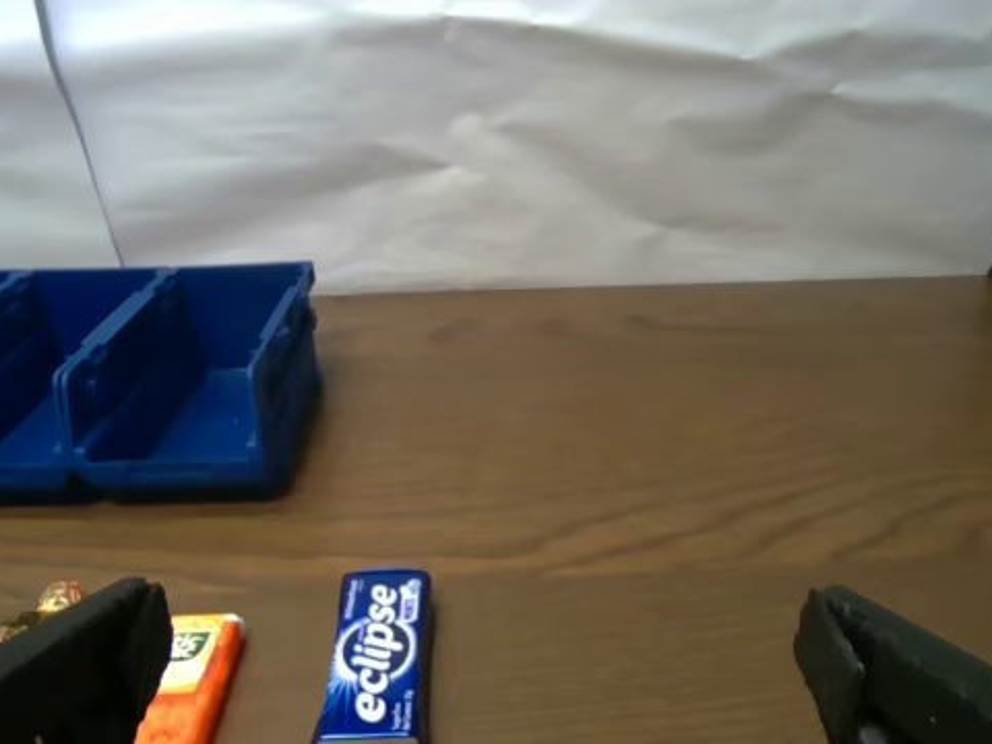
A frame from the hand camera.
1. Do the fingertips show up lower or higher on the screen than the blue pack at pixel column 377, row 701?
higher
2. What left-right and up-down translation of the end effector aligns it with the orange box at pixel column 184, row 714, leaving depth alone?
left: 11.6 centimeters, down: 15.5 centimeters
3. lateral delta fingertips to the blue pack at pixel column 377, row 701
left: 4.3 centimeters
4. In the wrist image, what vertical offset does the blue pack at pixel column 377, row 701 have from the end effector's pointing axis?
down: 14.7 centimeters
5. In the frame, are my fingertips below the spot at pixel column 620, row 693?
no
